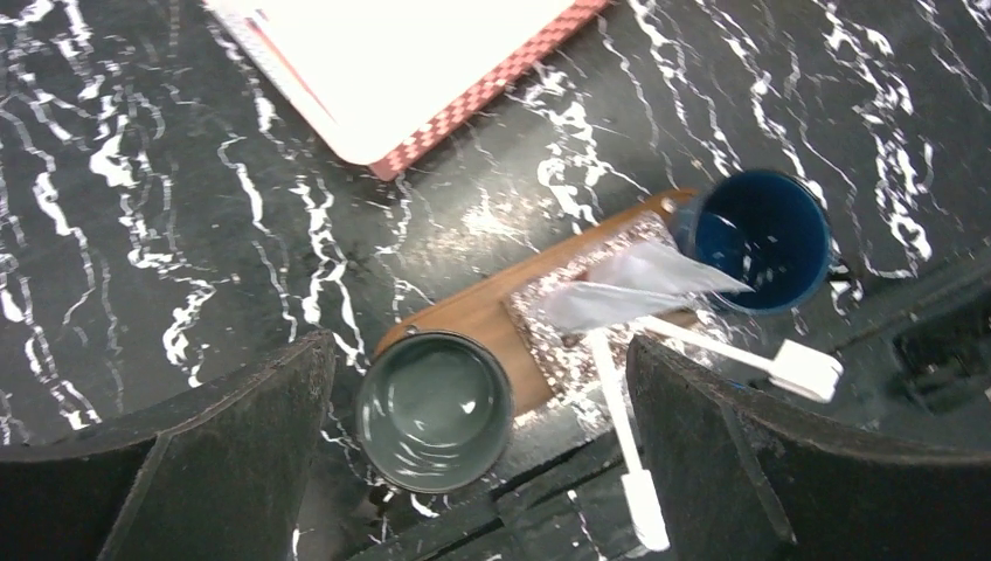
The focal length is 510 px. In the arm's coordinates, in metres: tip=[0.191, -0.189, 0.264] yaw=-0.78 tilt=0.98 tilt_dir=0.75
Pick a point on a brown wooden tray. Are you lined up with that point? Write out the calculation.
Brown wooden tray: at (469, 314)
Where the gripper would land if it went straight down: (466, 341)
Error right in the picture: about 0.004 m
Error up in the picture: about 0.018 m
Picture right, in the arm's axes = (cos(yaw), sin(yaw)) = (cos(-0.78), sin(-0.78)) = (0.711, -0.703)
Picture up, in the arm's axes = (-sin(yaw), cos(yaw)) = (0.703, 0.711)
Move = error right * picture right + error up * picture up = 0.004 * (0.711, -0.703) + 0.018 * (0.703, 0.711) = (0.015, 0.010) m
Goal = tip + move = (0.191, -0.189) + (0.015, 0.010) = (0.206, -0.179) m
Length of the move = sqrt(0.015^2 + 0.010^2) = 0.018 m
Lined up (within 0.02 m)? 0.018 < 0.02, so yes
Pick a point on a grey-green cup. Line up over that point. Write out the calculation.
Grey-green cup: at (435, 394)
Where the gripper would land if it went straight down: (466, 341)
Error right in the picture: about -0.020 m
Error up in the picture: about -0.039 m
Picture right, in the arm's axes = (cos(yaw), sin(yaw)) = (cos(-0.78), sin(-0.78)) = (0.711, -0.703)
Picture up, in the arm's axes = (-sin(yaw), cos(yaw)) = (0.703, 0.711)
Move = error right * picture right + error up * picture up = -0.020 * (0.711, -0.703) + (-0.039) * (0.703, 0.711) = (-0.042, -0.014) m
Goal = tip + move = (0.191, -0.189) + (-0.042, -0.014) = (0.149, -0.203) m
Length of the move = sqrt((-0.042)^2 + (-0.014)^2) = 0.044 m
Lined up to begin with (within 0.02 m)? 0.044 >= 0.02, so no
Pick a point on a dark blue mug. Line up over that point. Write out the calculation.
Dark blue mug: at (752, 227)
Where the gripper would land if it went straight down: (466, 341)
Error right in the picture: about 0.206 m
Error up in the picture: about 0.080 m
Picture right, in the arm's axes = (cos(yaw), sin(yaw)) = (cos(-0.78), sin(-0.78)) = (0.711, -0.703)
Picture up, in the arm's axes = (-sin(yaw), cos(yaw)) = (0.703, 0.711)
Move = error right * picture right + error up * picture up = 0.206 * (0.711, -0.703) + 0.080 * (0.703, 0.711) = (0.203, -0.088) m
Goal = tip + move = (0.191, -0.189) + (0.203, -0.088) = (0.394, -0.277) m
Length of the move = sqrt(0.203^2 + (-0.088)^2) = 0.221 m
Lined up to begin with (within 0.02 m)? 0.221 >= 0.02, so no
